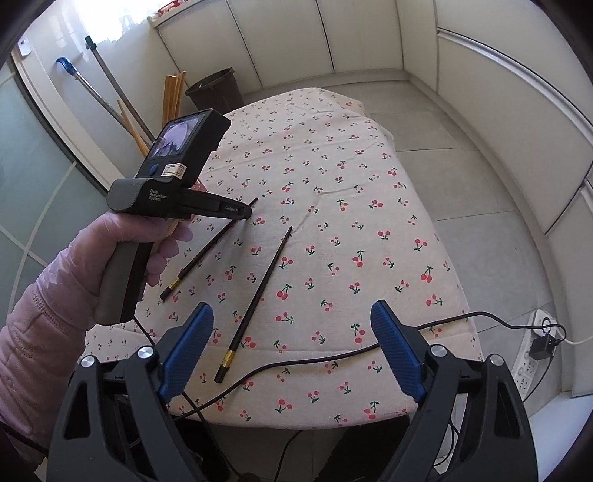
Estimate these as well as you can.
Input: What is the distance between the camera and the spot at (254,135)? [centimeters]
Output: 41.4 cm
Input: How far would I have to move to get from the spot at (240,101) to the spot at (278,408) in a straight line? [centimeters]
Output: 118.0 cm
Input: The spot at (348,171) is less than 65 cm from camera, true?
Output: yes
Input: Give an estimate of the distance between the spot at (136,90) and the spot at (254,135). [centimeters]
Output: 75.3 cm
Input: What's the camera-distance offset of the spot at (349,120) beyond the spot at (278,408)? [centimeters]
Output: 20.1 cm
